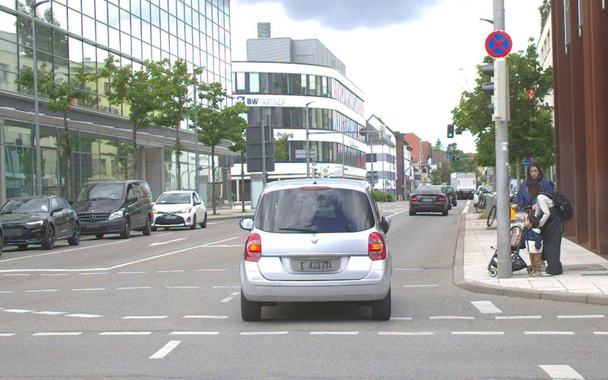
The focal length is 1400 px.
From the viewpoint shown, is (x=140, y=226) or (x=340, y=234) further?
(x=140, y=226)

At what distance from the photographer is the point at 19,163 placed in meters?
57.0

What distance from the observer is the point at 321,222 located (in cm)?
1465

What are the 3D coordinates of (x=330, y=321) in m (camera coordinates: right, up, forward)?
(0.29, -1.44, 15.37)

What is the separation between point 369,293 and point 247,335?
1.44 m

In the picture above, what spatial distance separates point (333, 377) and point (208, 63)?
62.4 metres

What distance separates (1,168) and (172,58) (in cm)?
1679

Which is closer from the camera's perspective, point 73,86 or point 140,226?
point 140,226

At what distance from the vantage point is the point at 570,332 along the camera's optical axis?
14.0 metres

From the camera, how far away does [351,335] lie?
1389 cm

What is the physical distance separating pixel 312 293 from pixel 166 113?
58.3m

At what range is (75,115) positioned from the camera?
6046cm

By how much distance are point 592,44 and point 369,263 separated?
16.6 metres

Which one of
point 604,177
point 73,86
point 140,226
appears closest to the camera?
point 604,177

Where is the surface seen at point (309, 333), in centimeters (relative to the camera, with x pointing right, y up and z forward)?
(6, -143, 1402)

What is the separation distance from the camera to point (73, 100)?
51980 mm

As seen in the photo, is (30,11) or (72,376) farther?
(30,11)

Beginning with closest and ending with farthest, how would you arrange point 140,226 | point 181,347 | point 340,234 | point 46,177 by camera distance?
point 181,347 → point 340,234 → point 140,226 → point 46,177

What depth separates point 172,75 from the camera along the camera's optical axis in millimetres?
62643

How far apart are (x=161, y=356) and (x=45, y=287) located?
9598 mm

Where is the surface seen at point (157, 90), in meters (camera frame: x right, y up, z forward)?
(-6.35, 4.28, 60.73)

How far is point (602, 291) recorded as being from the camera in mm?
17464

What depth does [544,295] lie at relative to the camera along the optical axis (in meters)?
17.6
